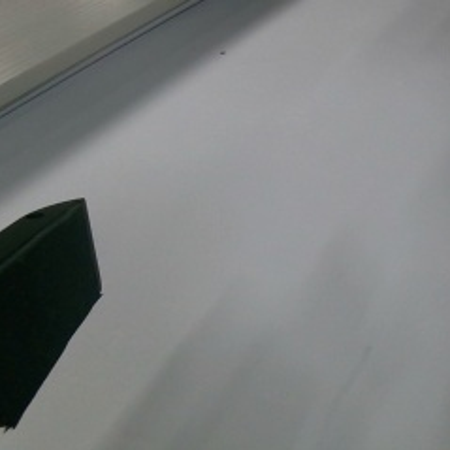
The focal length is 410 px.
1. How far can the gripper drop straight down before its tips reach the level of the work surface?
4.4 centimetres.
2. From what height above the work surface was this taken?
13.6 centimetres.
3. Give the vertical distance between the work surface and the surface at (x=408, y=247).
0.0 centimetres.
